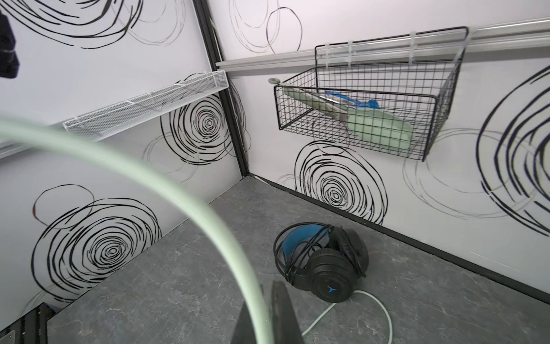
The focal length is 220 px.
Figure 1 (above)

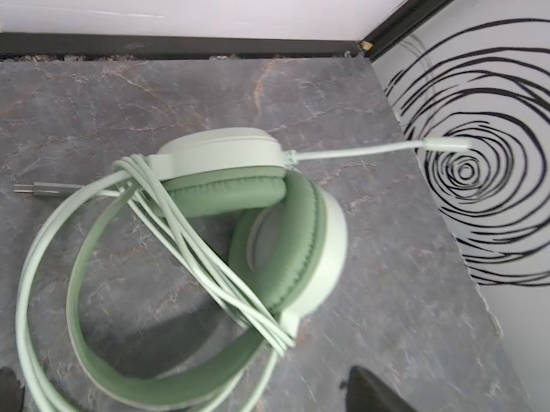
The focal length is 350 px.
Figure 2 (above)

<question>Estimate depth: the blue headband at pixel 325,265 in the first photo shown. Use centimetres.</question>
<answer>43 centimetres.</answer>
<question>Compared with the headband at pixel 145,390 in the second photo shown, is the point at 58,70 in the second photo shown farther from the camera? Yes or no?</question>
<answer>Yes.</answer>
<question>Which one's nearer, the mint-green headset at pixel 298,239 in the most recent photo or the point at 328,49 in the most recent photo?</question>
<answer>The mint-green headset at pixel 298,239 in the most recent photo.</answer>
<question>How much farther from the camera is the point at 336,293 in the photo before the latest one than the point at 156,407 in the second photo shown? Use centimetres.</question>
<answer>23 centimetres.</answer>
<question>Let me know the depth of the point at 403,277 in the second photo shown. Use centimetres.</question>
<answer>44 centimetres.</answer>
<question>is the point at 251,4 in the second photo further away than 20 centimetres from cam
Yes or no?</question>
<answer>Yes.</answer>
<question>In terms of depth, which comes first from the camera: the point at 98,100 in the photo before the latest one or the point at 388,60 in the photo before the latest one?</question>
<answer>The point at 388,60 in the photo before the latest one.</answer>
